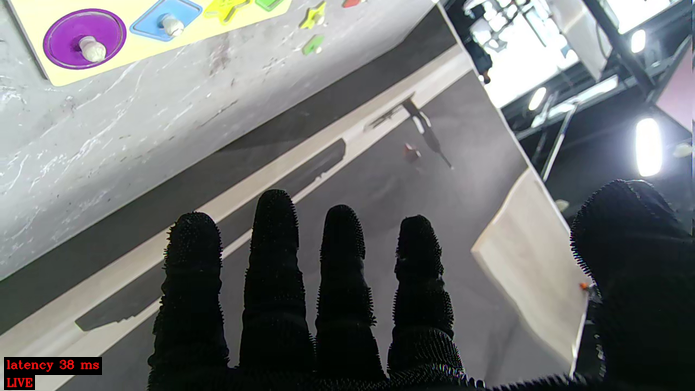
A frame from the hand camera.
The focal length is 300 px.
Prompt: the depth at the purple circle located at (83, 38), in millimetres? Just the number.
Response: 184

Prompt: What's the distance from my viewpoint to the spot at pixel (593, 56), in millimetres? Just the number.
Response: 2723

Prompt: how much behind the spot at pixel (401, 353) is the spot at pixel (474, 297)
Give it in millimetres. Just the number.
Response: 742

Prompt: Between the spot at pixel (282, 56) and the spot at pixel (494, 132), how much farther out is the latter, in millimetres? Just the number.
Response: 666

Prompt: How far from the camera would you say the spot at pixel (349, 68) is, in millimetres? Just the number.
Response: 770

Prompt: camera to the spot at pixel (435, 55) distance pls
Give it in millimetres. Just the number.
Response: 1029

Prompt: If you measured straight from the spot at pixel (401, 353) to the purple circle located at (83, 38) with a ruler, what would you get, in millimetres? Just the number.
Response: 253

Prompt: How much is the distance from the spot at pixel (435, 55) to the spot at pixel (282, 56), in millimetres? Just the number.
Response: 782

